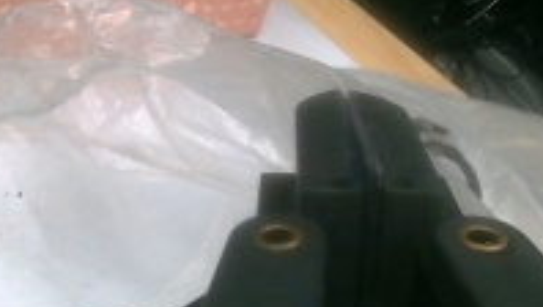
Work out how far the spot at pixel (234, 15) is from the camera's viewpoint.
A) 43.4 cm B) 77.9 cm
A)
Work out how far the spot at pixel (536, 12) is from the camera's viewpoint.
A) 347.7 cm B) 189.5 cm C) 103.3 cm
B)
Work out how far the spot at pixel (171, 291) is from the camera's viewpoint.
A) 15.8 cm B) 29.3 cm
B)
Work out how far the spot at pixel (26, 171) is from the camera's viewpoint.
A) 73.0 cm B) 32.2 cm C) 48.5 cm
B)
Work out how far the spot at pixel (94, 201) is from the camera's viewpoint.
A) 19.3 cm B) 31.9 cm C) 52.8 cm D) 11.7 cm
B)
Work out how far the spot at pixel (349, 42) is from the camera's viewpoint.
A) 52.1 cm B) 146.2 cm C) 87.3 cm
A)
